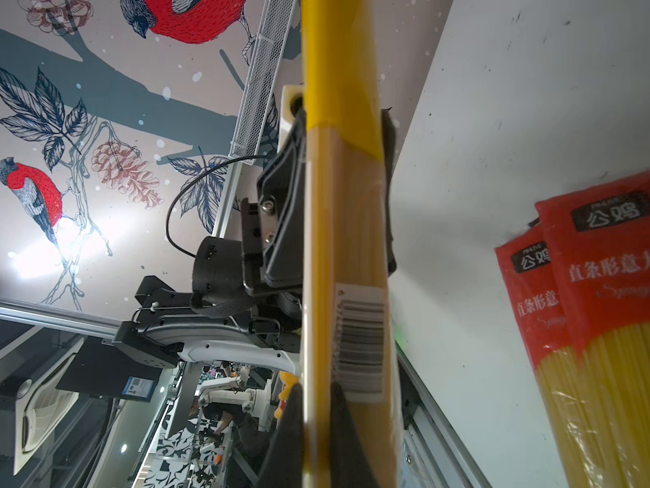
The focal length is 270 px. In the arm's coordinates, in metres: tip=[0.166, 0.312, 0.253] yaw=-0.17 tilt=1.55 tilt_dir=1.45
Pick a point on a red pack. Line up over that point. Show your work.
Red pack: pixel (625, 231)
Where the gripper would land: (388, 415)
Offset right in the image: about 0.083 m
Offset up in the image: about 0.107 m
Image right, in the arm's axes = (cos(yaw), sin(yaw)) = (cos(-0.17), sin(-0.17)) = (0.986, -0.169)
Image up, in the arm's axes = (-sin(yaw), cos(yaw)) = (0.169, 0.986)
Move = offset right * image right + offset up * image up = 0.083 * (0.986, -0.169) + 0.107 * (0.169, 0.986) = (0.100, 0.091) m
Target = tip + move = (0.166, 0.312) + (0.100, 0.091) = (0.266, 0.403) m
Length of the move = sqrt(0.100^2 + 0.091^2) = 0.135 m
Lined up to begin with (within 0.02 m)? 0.135 >= 0.02, so no
